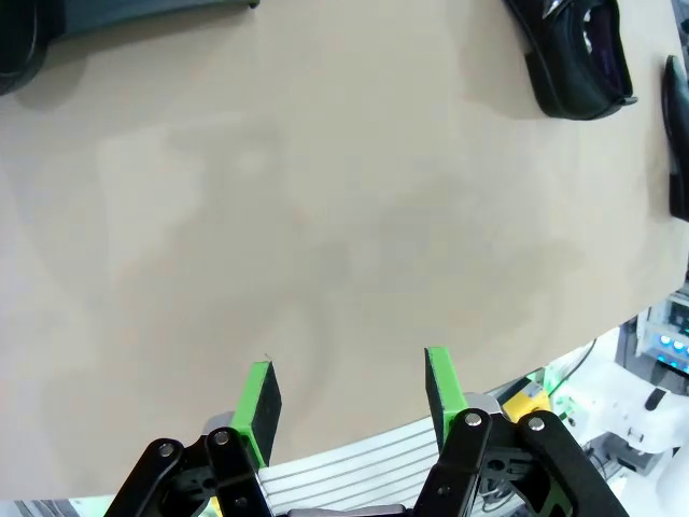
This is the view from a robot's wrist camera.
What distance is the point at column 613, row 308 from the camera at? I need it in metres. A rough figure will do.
Roughly 0.47m.
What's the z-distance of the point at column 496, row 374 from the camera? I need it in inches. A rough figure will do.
Roughly 16in from the viewpoint.
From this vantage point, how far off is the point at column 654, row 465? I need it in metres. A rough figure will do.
About 1.91m.
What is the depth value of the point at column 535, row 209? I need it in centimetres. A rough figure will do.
38cm, roughly.
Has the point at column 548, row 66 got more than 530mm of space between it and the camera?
No.
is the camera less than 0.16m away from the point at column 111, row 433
No.
